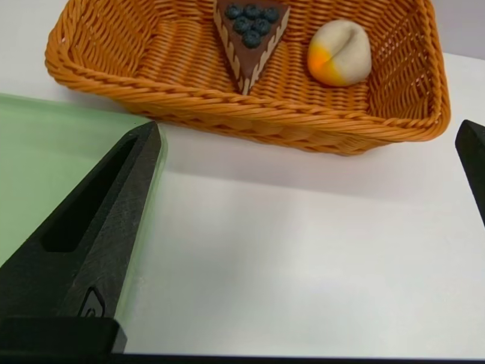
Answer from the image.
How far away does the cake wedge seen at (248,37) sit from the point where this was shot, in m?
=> 0.34 metres from the camera.
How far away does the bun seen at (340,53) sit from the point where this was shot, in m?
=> 0.36 metres from the camera.
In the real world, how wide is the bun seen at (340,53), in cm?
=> roughly 6 centimetres
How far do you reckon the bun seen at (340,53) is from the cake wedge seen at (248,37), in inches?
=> approx 4 inches
